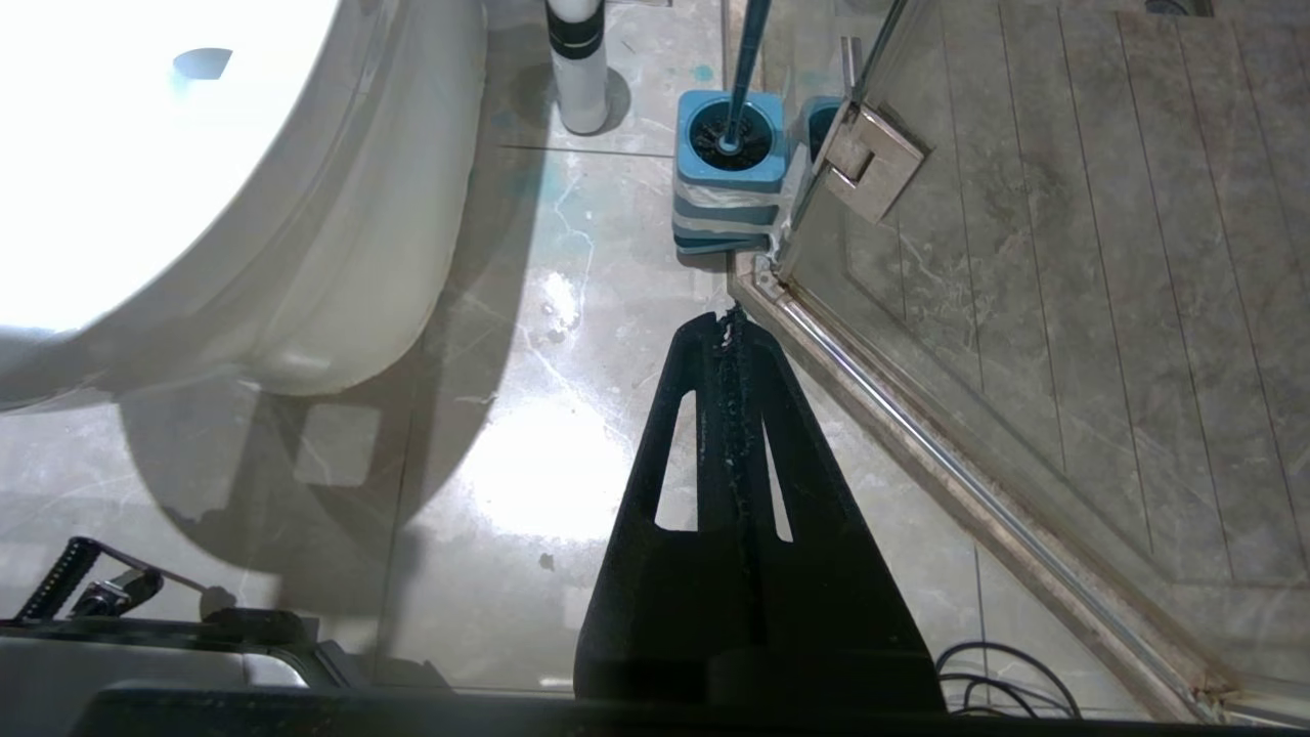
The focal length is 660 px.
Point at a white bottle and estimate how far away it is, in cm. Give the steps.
Pixel: (575, 57)
Opposite edges: (553, 67), (606, 65)
Apparent span = √((606 − 553)² + (67 − 65)²) = 53 px
Physical span ≈ 5.5 cm
Distance from the camera = focal length × physical span ÷ apparent span = 660 × 5.5 ÷ 53 = 68.5 cm
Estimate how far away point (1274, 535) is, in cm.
43.7
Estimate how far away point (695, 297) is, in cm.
70.7
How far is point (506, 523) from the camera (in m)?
0.638
